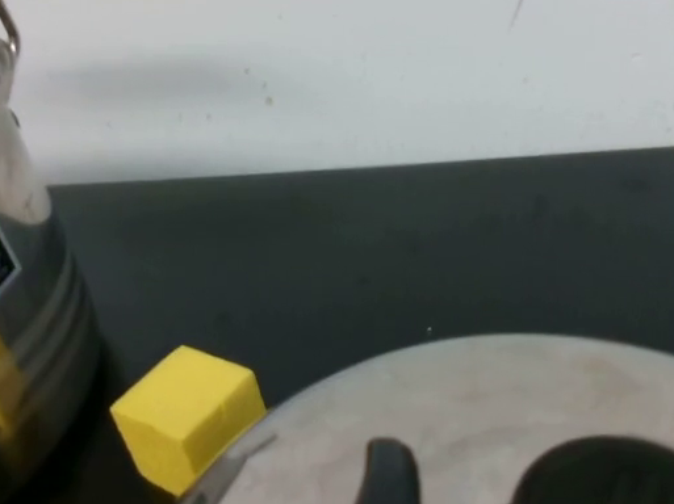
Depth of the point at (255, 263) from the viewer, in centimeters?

39.1 centimeters.

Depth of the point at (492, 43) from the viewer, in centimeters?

42.4 centimeters.

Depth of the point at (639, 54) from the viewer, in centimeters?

41.0 centimeters.

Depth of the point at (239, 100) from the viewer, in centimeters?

46.9 centimeters.

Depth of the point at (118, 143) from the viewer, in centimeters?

50.1 centimeters.

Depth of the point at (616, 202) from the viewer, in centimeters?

39.0 centimeters.

